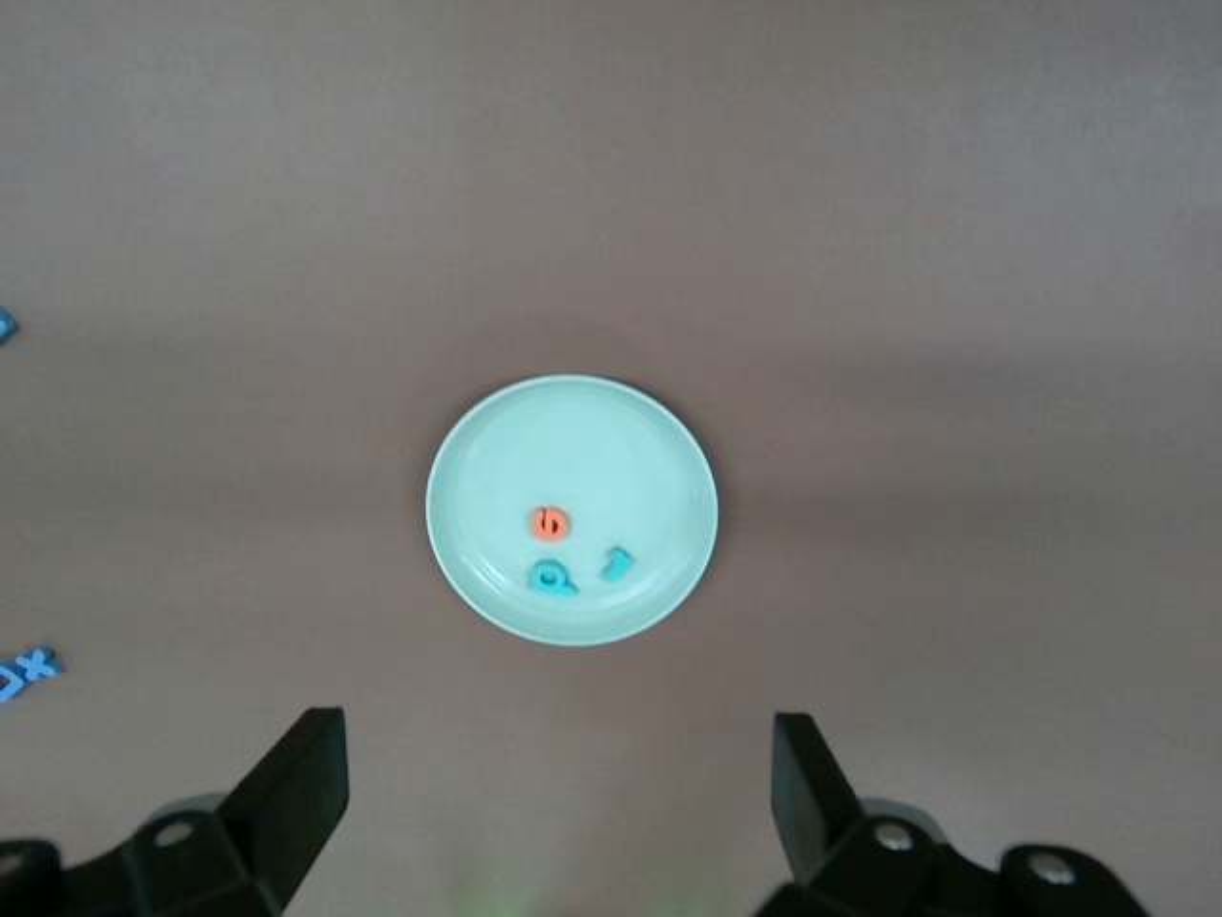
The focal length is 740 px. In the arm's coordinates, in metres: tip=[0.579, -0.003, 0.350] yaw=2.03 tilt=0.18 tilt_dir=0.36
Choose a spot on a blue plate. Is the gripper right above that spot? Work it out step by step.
Blue plate: at (569, 505)
Spot straight below the gripper: (603, 399)
Gap right in the image: about -0.025 m
Gap up in the image: about -0.077 m
Image right, in the arm's axes = (cos(yaw), sin(yaw)) = (cos(2.03), sin(2.03)) = (-0.443, 0.896)
Image up, in the arm's axes = (-sin(yaw), cos(yaw)) = (-0.896, -0.443)
Move = gap right * image right + gap up * image up = -0.025 * (-0.443, 0.896) + (-0.077) * (-0.896, -0.443) = (0.080, 0.012) m
Target = tip + move = (0.579, -0.003) + (0.080, 0.012) = (0.659, 0.009) m
Distance to move = sqrt(0.080^2 + 0.012^2) = 0.081 m
Lined up (within 0.02 m)? 0.081 >= 0.02, so no
